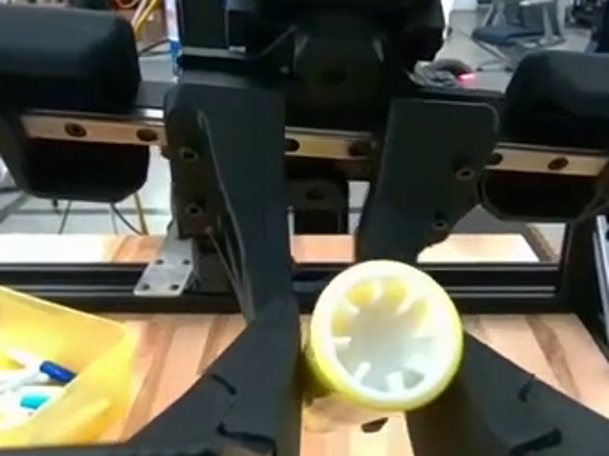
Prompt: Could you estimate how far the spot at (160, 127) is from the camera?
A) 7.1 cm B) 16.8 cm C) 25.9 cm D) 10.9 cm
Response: B

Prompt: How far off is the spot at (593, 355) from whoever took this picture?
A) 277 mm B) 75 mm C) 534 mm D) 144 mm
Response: C

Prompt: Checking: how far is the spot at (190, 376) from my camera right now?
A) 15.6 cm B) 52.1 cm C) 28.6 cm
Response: B

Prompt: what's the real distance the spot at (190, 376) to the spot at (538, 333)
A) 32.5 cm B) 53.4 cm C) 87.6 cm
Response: A

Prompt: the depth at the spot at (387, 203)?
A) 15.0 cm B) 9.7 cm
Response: A

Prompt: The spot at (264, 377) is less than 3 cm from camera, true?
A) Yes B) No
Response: B

